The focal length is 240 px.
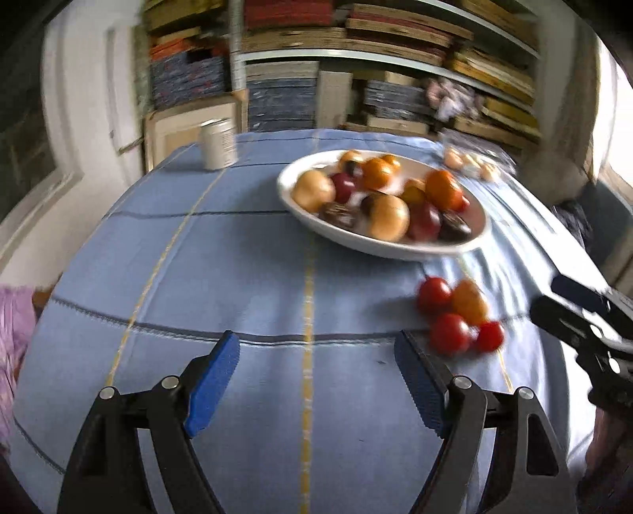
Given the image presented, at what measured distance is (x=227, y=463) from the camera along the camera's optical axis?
0.336ft

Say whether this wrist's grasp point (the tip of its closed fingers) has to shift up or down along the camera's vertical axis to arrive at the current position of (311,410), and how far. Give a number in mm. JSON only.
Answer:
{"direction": "down", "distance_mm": 51}

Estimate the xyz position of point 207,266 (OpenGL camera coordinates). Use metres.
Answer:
(-0.106, 0.003, -0.216)

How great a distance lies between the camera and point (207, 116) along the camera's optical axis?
1.009 meters

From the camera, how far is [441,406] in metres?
0.064

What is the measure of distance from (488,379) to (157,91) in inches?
72.05

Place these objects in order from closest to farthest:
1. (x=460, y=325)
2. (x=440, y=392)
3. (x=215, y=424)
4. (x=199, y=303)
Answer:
(x=440, y=392) → (x=215, y=424) → (x=460, y=325) → (x=199, y=303)

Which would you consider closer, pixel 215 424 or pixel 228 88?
pixel 215 424

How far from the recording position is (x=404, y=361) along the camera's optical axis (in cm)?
10.1

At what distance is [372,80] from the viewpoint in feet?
3.226

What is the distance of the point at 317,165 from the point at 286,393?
0.966 feet

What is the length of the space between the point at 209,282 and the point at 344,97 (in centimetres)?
132.0

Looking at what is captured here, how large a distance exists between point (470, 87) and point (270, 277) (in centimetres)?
159.6

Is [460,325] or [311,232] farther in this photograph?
[311,232]

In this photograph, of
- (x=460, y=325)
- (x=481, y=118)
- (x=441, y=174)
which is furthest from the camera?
(x=481, y=118)

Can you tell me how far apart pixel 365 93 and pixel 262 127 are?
0.608 metres

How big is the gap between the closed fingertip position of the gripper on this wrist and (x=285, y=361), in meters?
0.042

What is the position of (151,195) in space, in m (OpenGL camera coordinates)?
(-0.272, 0.122, -0.318)

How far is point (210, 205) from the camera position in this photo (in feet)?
0.960

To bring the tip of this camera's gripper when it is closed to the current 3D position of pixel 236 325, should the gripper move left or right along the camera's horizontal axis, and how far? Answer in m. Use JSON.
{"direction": "left", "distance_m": 0.061}

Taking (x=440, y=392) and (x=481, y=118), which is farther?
(x=481, y=118)

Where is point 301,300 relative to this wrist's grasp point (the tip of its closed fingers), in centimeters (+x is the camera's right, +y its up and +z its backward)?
(-1.3, 1.0, -6.1)

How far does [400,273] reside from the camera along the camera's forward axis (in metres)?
0.214

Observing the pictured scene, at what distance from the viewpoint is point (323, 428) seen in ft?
0.405

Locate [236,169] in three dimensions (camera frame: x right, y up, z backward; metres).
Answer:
(-0.140, 0.172, -0.379)

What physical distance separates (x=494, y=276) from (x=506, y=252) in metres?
0.068

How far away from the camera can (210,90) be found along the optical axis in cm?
101.9
